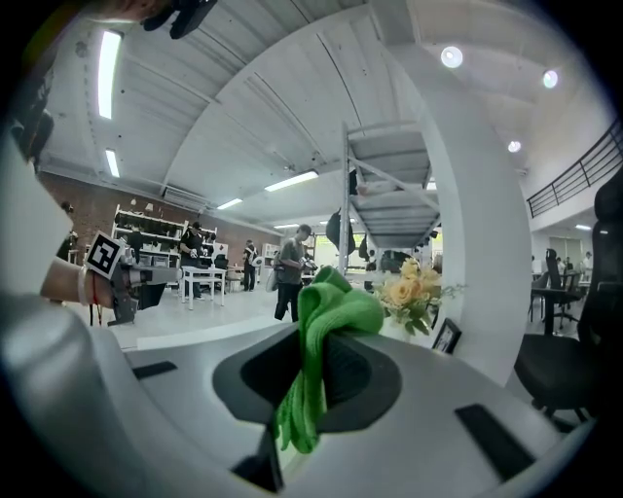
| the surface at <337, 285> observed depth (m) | 0.11 |
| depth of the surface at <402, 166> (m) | 0.98 |
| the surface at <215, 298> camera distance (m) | 3.19 |
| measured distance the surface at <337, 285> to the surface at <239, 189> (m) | 4.21 |
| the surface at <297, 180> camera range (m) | 2.45 |
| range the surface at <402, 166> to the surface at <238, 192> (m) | 3.89 |
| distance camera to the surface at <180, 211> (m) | 3.42 |
